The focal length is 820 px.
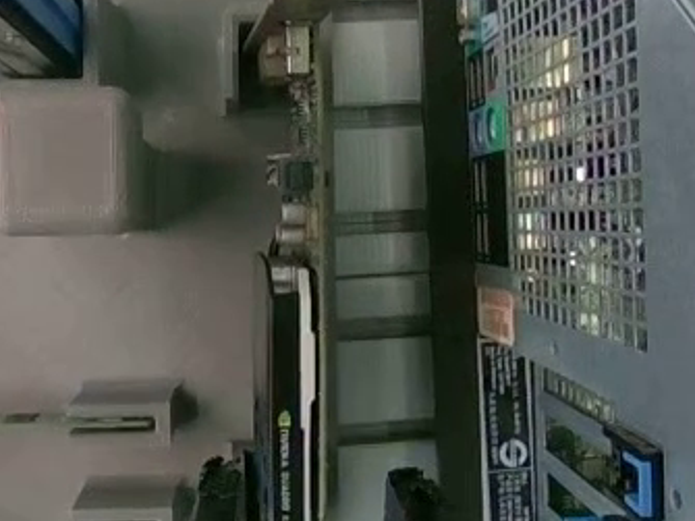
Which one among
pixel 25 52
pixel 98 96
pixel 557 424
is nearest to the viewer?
pixel 98 96

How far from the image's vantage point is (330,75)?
11.77 inches

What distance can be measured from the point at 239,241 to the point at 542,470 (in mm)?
136

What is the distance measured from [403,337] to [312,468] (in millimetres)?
93

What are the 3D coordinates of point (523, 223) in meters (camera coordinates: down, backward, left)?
(-0.011, -0.244, -0.051)

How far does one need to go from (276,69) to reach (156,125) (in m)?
0.069

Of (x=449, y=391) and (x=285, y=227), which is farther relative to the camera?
(x=449, y=391)

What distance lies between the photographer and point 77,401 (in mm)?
279

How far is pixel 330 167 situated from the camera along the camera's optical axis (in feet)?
0.995

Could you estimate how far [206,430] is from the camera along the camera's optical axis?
301 millimetres

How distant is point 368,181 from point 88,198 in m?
0.165

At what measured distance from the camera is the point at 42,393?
0.292m

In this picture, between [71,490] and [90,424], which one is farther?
[71,490]

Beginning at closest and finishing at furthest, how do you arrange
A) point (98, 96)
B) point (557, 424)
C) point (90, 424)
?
point (98, 96), point (90, 424), point (557, 424)

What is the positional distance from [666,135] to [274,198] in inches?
6.53

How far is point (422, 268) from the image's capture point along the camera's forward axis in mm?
311

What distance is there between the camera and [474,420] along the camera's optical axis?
0.300 meters

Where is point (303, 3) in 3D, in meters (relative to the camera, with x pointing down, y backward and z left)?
(-0.061, -0.192, 0.010)

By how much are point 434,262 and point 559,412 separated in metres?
0.066

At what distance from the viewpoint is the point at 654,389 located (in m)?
0.169

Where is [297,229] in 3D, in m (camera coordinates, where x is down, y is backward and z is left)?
(-0.009, -0.233, 0.014)

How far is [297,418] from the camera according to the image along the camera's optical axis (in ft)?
0.743

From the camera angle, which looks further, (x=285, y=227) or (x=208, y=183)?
(x=208, y=183)
